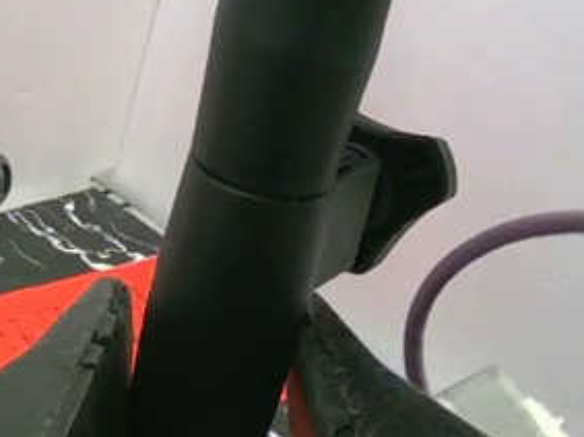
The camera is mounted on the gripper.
Distance from camera to the spot at pixel (556,269): does it exceed 41 centimetres? Write 1 for yes and 0 for no.

1

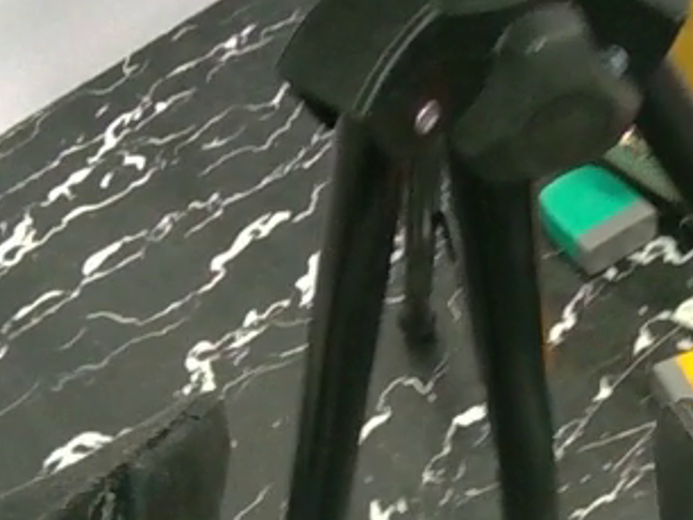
Distance from camera to the spot at pixel (28,166): does it exceed 30 centimetres? Write 1 for yes and 0 for no.

1

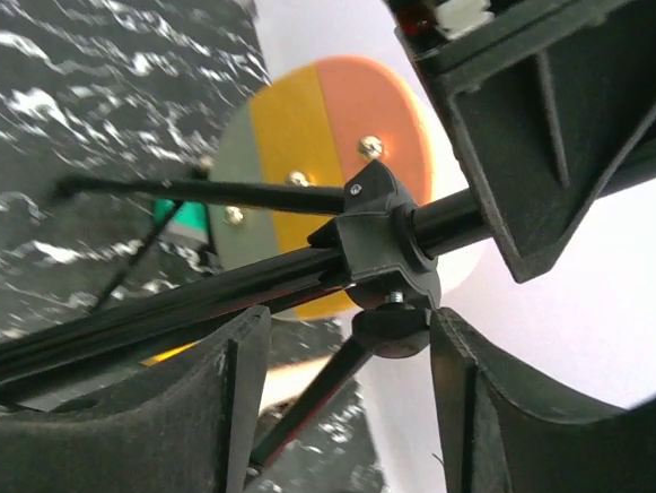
Distance from camera to the spot at pixel (639,93): does it exceed 6 centimetres? Write 1 for yes and 0 for no.

1

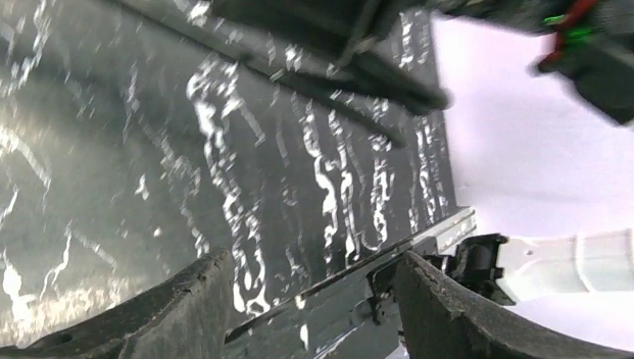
Distance from camera to the spot at pixel (597,187): does it exceed 30 centimetres? Write 1 for yes and 0 for no.

1

